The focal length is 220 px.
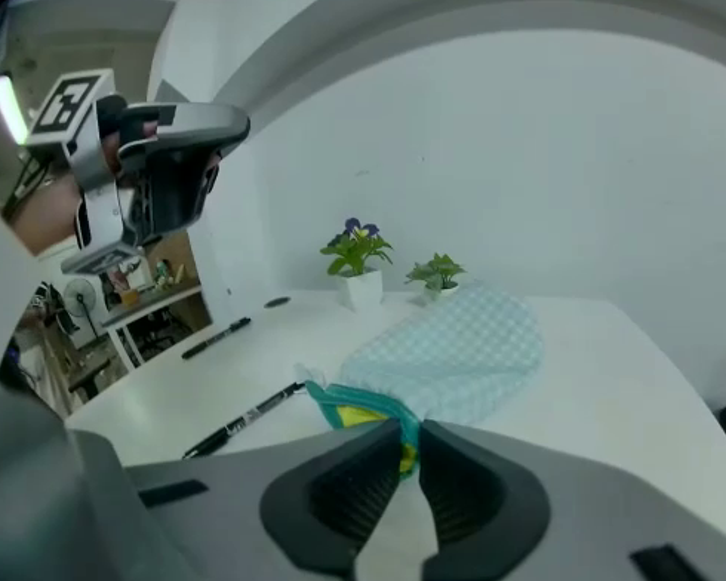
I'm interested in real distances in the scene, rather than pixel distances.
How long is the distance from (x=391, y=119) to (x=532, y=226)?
41.4 cm

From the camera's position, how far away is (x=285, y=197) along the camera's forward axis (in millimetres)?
787

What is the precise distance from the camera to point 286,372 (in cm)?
26.7

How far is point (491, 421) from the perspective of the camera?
0.464ft

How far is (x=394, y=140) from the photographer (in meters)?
0.49

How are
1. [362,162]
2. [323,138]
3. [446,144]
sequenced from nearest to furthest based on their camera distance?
1. [446,144]
2. [362,162]
3. [323,138]

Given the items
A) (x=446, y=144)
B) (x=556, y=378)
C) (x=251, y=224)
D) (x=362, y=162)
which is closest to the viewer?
(x=556, y=378)

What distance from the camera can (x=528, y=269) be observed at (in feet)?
1.29

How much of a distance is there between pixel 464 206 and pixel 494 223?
0.245 ft

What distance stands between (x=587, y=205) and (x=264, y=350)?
0.63 meters

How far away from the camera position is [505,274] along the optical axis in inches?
16.75

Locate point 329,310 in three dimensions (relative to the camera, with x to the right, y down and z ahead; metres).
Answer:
(-0.066, 0.039, 0.444)

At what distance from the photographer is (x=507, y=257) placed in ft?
1.36

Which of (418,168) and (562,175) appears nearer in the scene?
(562,175)

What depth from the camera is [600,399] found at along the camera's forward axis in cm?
11.5

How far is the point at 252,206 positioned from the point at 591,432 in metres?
1.14

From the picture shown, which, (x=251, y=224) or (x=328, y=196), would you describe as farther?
(x=251, y=224)

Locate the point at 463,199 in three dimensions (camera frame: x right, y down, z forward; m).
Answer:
(0.211, -0.204, 0.441)

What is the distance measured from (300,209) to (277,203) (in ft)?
0.44

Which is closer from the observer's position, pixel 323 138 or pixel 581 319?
pixel 581 319

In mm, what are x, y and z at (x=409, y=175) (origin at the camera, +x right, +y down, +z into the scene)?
(103, -277, 500)

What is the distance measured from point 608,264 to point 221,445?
65.6 cm

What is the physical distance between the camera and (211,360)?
1.089ft
